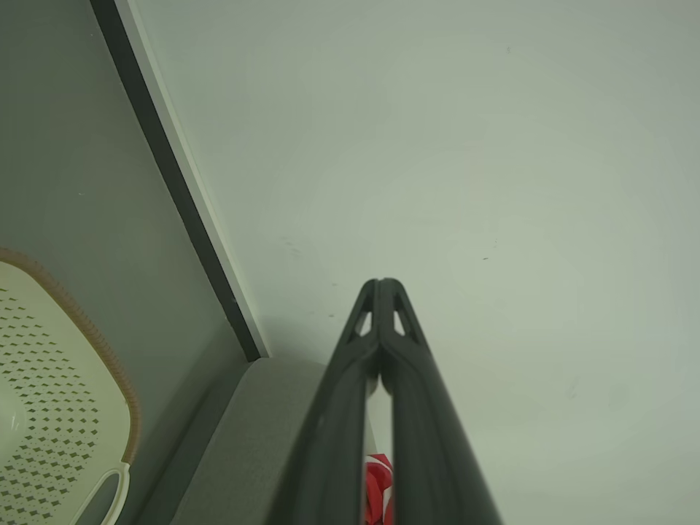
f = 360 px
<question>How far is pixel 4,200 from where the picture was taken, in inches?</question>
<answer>17.0 inches.</answer>
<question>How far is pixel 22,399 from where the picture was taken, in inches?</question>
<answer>15.4 inches.</answer>
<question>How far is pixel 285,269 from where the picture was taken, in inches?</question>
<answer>28.4 inches.</answer>
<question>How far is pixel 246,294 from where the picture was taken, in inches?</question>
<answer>30.1 inches.</answer>
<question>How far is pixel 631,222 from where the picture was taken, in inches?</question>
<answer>21.8 inches.</answer>
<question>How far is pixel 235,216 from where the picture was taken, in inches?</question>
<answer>26.4 inches.</answer>
